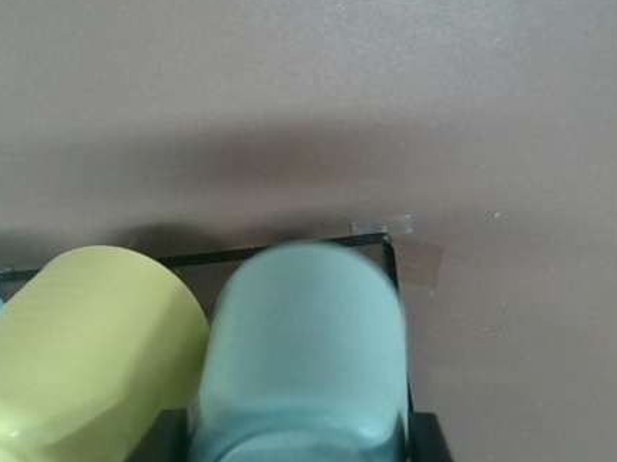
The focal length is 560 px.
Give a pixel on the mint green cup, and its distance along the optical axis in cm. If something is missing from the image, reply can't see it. [300, 406], 13 centimetres
